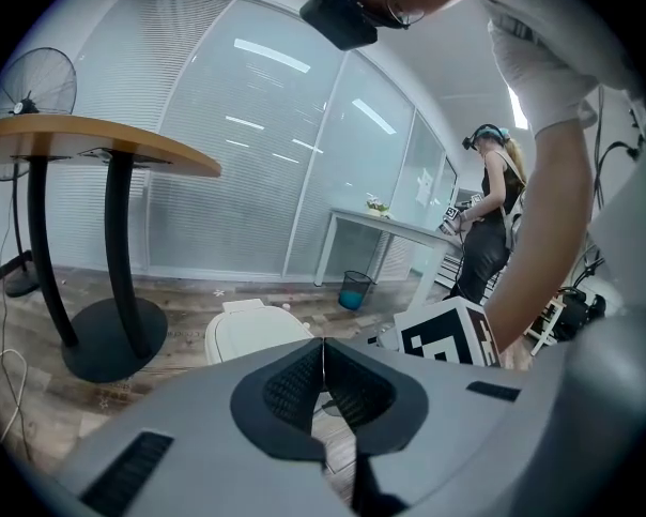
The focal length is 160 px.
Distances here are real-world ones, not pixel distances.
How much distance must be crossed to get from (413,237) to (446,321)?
2.607ft

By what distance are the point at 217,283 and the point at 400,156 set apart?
2.202 meters

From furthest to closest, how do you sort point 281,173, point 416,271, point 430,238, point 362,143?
point 416,271 → point 362,143 → point 281,173 → point 430,238

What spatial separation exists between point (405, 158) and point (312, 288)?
1819 mm

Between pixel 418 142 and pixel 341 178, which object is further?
pixel 418 142

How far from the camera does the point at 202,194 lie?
0.880m

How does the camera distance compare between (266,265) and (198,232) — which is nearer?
(198,232)

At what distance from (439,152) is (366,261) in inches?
84.13

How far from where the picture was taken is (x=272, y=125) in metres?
0.925

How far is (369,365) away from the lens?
0.234 ft

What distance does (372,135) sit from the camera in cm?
131.7

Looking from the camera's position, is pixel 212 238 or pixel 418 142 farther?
pixel 418 142

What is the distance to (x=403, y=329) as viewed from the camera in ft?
0.416

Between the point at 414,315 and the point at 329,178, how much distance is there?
1371 millimetres

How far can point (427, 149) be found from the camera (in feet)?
5.833

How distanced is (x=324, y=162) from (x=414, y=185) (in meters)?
1.363

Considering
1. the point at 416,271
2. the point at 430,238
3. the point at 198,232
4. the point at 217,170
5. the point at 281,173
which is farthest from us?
the point at 416,271

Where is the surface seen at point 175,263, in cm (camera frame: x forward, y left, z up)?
(91.7, 104.5, -3.2)

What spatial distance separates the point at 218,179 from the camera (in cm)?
90.0

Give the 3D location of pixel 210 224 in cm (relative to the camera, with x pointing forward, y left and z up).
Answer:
(97.2, 77.5, 23.9)

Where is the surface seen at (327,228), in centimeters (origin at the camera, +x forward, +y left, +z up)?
(145.8, -4.4, 27.4)

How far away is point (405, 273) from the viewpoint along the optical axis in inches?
99.73

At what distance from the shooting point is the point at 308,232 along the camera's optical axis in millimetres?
1378
